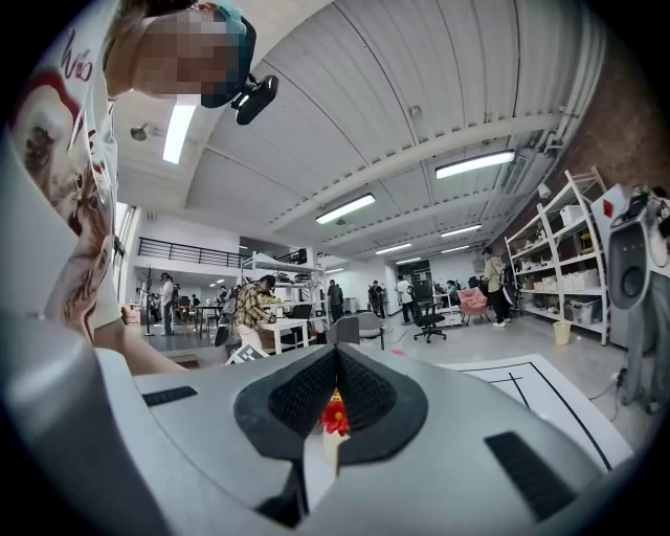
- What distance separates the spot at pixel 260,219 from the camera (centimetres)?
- 343.0 centimetres
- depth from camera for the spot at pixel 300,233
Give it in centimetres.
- 449.9 centimetres
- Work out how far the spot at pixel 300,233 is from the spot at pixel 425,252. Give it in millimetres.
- 4325 millimetres
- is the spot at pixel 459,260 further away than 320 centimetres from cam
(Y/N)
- Y
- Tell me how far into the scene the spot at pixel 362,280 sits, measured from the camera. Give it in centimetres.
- 523.4 centimetres
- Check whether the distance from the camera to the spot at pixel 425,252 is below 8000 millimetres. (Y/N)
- Y
